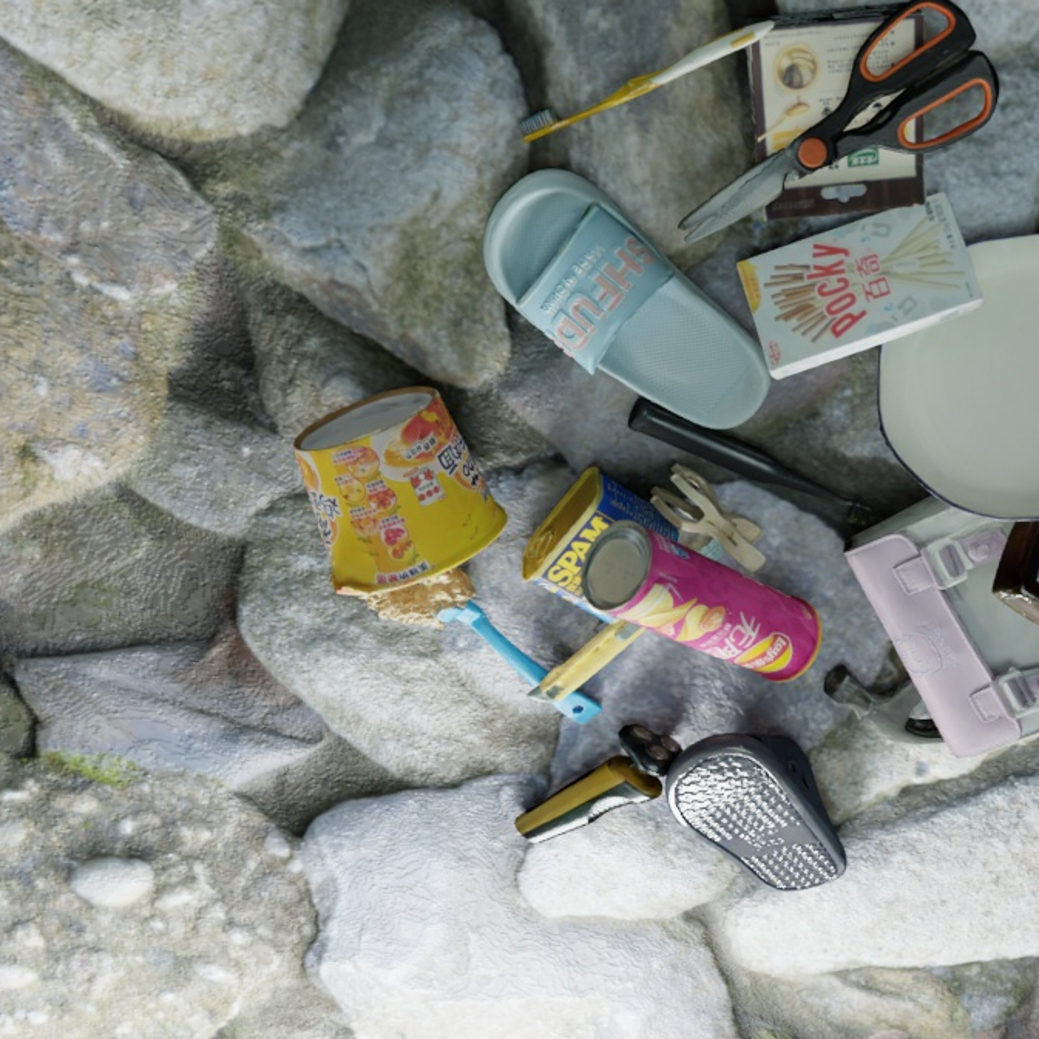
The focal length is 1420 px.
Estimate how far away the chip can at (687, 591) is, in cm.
107.9
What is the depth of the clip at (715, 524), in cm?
110.4
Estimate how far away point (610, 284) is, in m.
0.96
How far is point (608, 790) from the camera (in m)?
1.20
